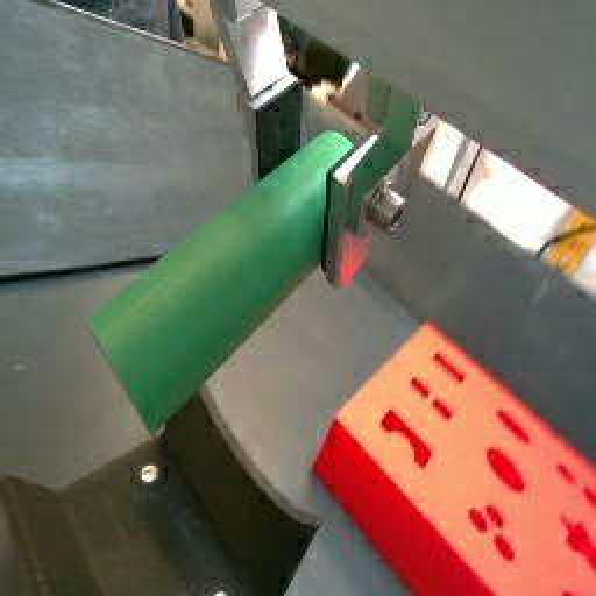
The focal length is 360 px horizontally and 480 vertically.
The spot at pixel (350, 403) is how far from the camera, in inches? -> 11.7
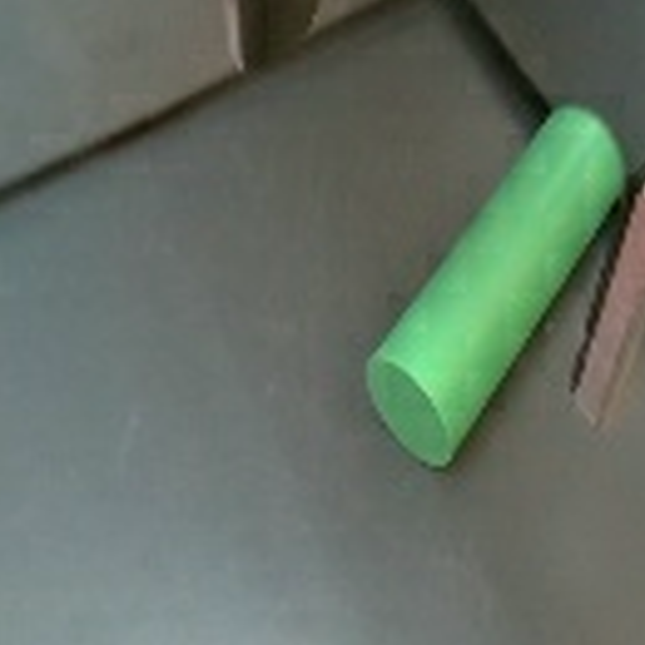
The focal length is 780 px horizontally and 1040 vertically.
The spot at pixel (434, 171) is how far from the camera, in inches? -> 11.5
